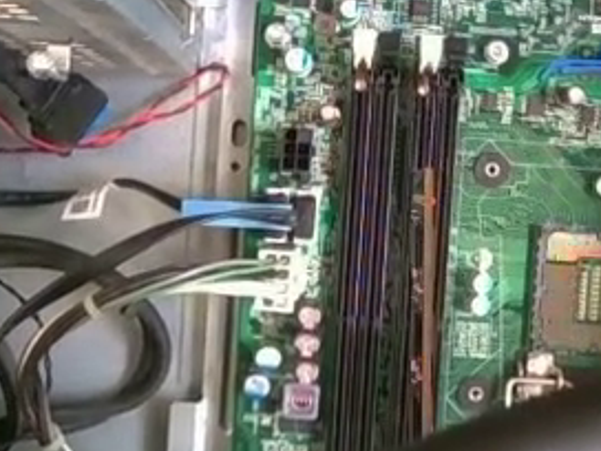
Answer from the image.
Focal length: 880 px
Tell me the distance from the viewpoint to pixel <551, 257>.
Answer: 28.5 centimeters.
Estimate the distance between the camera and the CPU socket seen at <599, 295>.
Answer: 28.7 centimeters.
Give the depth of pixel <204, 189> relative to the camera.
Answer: 30.3 centimeters.
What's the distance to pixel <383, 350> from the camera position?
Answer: 28.5 centimeters.
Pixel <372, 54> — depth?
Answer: 27.3 centimeters.
